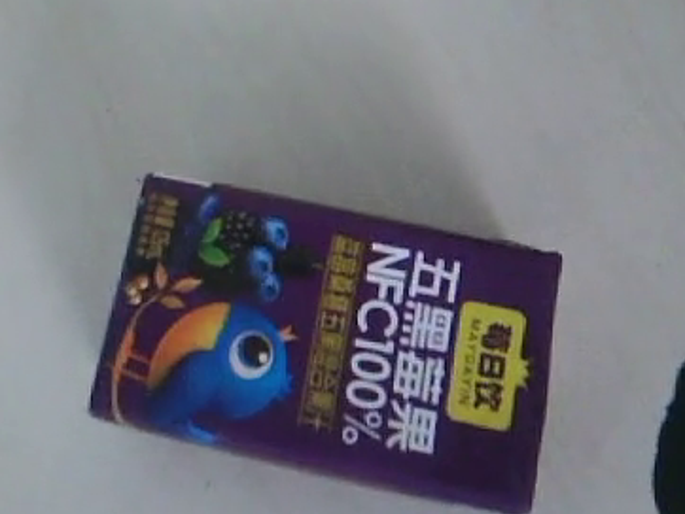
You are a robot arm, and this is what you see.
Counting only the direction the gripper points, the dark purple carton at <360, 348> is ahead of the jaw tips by 2 inches.
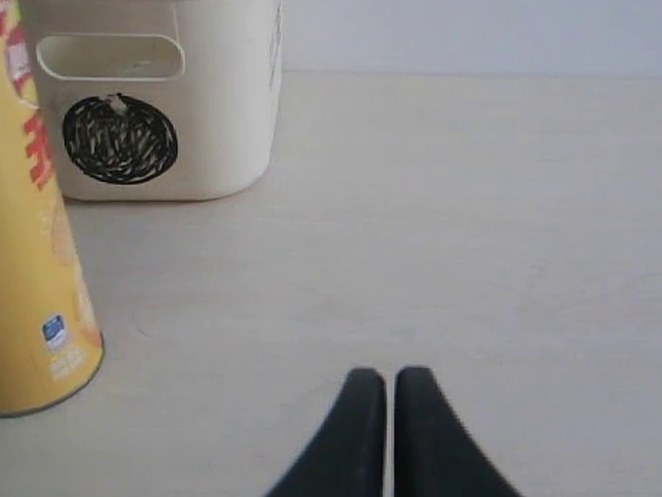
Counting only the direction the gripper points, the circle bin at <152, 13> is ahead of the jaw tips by 12 inches.
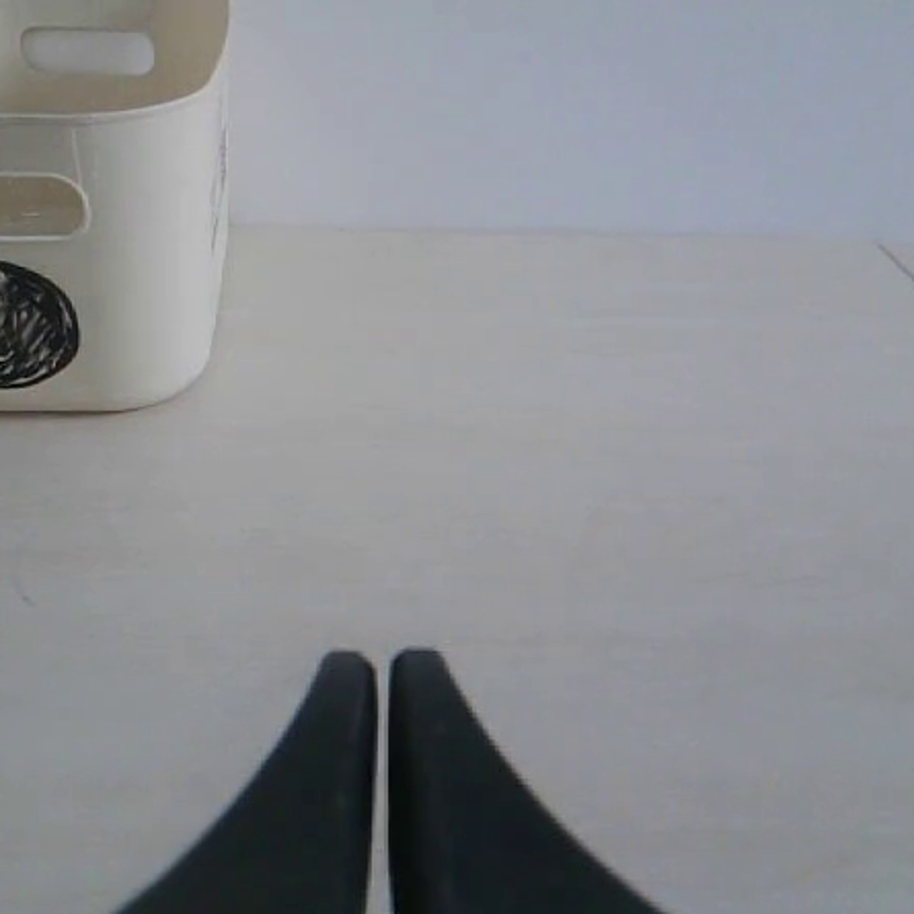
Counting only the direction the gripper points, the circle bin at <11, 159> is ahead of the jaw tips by 12 inches.
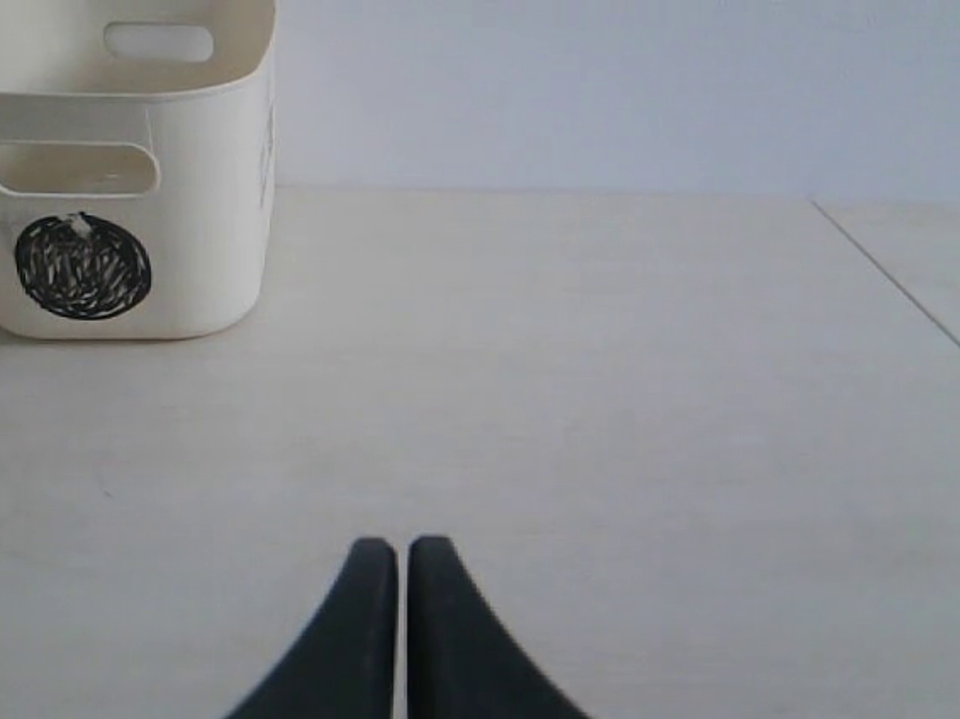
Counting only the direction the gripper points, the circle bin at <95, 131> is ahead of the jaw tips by 12 inches.
